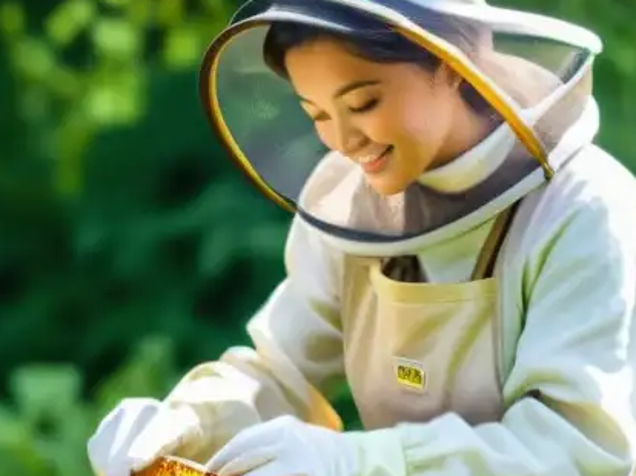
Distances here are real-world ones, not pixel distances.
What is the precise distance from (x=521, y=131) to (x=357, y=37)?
203mm

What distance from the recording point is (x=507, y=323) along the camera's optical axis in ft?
6.98

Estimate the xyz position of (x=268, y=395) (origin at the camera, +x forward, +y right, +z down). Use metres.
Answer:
(2.37, -0.06, 0.20)

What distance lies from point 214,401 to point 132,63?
11.3 ft

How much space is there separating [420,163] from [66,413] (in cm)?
243

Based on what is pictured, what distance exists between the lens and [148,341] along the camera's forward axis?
4717 mm

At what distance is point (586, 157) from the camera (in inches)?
85.5

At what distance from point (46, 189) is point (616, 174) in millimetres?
3607

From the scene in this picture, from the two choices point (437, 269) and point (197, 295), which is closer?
point (437, 269)

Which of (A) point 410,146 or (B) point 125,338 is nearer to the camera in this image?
(A) point 410,146

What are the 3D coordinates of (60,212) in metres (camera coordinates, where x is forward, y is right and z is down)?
(5.56, -0.78, -0.08)

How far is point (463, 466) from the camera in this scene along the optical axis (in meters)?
1.97

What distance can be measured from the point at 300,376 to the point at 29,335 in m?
2.93

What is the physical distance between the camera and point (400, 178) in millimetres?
2125

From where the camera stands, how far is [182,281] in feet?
15.8

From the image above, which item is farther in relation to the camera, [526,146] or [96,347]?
[96,347]

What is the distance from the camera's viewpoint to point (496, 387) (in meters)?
2.15

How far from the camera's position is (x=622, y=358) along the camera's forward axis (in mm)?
2043

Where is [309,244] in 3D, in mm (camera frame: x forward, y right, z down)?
(2390, -11, 9)

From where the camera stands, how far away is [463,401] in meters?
2.18

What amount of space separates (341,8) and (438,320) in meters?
0.40
